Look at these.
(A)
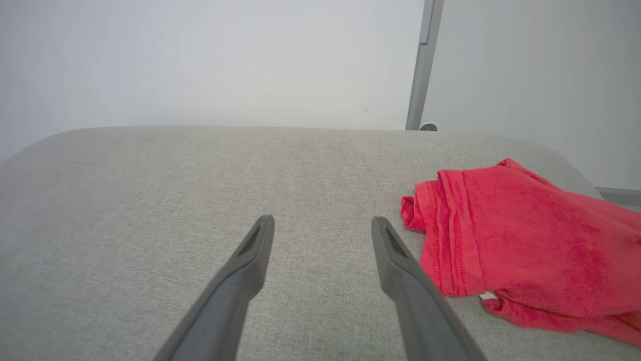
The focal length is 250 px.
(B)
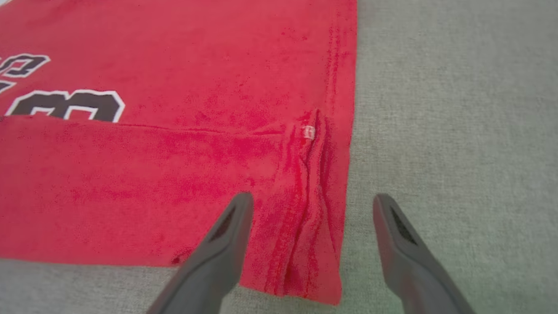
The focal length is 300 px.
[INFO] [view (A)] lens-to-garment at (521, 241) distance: 20cm
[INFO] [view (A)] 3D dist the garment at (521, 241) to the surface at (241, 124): 67cm
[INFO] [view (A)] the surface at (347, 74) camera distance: 59cm
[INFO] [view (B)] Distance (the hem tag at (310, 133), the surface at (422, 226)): 8cm
